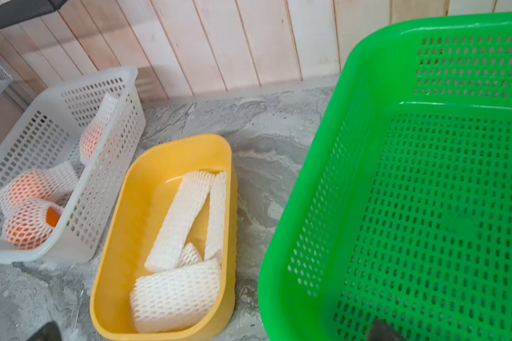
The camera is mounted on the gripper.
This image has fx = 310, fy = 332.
Suppose the lens faces north horizontally: is the green basket @ x=484, y=218 more to the west or east of the image centre?
east
Suppose two copies of the yellow tub @ x=158, y=169 slid sideways at the same speed in opposite directions. Which way, right or left, is the one that exits the photo last going?
right
Within the frame, could more equal-width items be lined up side by side to the left of the yellow tub @ x=158, y=169 than to its right?
no
